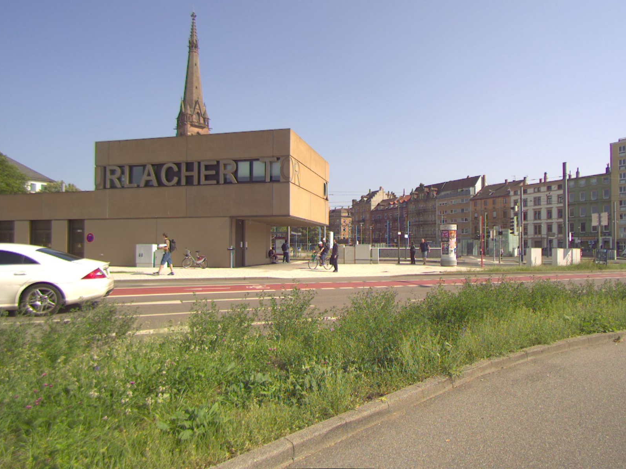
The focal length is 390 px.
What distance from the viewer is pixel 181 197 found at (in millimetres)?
23197

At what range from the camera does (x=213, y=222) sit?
74.0ft

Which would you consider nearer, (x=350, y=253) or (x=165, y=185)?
(x=165, y=185)

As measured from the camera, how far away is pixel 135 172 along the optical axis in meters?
27.7

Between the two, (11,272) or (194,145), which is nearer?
(11,272)

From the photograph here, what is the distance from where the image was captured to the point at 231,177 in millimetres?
22360

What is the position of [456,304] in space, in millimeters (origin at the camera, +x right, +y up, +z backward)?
(2191, -1027, -5776)

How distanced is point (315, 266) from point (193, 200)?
26.5 feet

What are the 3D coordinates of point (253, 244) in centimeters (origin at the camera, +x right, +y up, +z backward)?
(-390, -64, -2557)

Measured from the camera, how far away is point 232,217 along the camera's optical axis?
22.6 metres

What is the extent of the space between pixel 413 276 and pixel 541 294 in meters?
9.44

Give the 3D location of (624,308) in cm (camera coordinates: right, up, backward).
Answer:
(528, -121, -622)

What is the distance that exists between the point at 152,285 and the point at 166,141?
13543mm

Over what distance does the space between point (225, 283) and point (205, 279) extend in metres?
2.30

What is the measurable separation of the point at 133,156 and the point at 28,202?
8208 millimetres

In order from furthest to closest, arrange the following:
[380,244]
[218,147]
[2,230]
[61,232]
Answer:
1. [380,244]
2. [2,230]
3. [61,232]
4. [218,147]

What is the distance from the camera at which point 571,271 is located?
1937 centimetres

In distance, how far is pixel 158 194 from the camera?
2357cm

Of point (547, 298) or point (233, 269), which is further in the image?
point (233, 269)

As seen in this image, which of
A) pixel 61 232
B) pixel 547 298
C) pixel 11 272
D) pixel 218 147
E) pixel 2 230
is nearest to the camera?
pixel 547 298

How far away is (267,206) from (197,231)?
450 cm

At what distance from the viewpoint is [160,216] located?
2347 centimetres

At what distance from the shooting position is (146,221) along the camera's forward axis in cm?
2376
